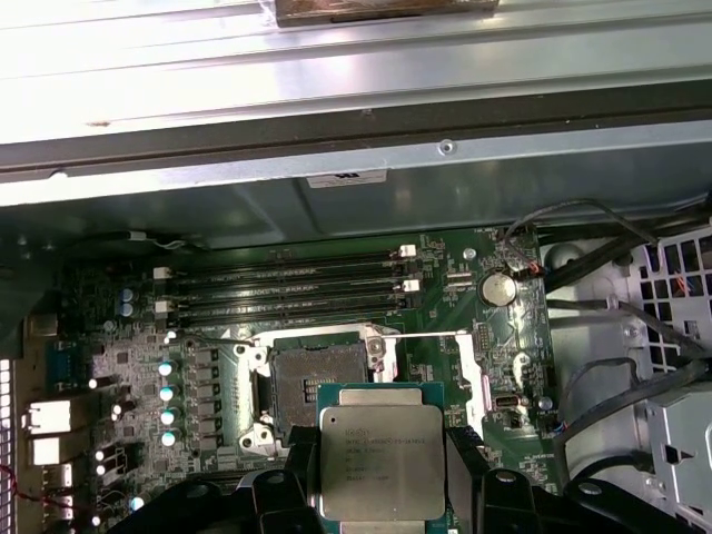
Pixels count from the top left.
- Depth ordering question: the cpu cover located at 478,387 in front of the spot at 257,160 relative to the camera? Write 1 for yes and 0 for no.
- 0
